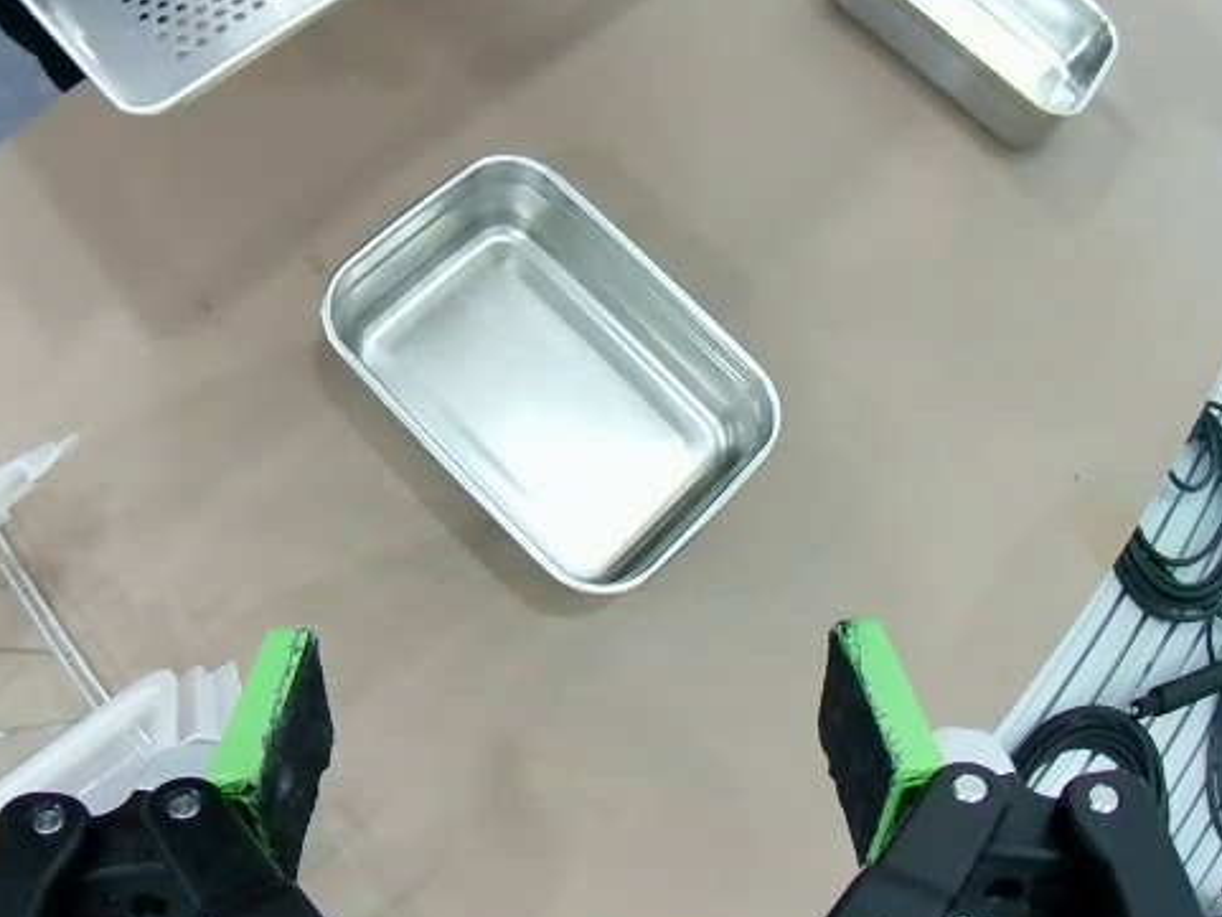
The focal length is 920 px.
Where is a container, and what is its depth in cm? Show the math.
Position in the image: (588, 405)
Endpoints: (449, 468), (652, 265)
Size in pixels = √((652 − 449)² + (468 − 265)²) = 287 px
Physical size ≈ 13.0 cm
Depth = focal length × physical size ÷ size in pixels = 920 × 13.0 ÷ 287 = 41.7 cm
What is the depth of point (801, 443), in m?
0.439
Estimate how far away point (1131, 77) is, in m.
0.548
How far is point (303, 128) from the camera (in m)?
0.466
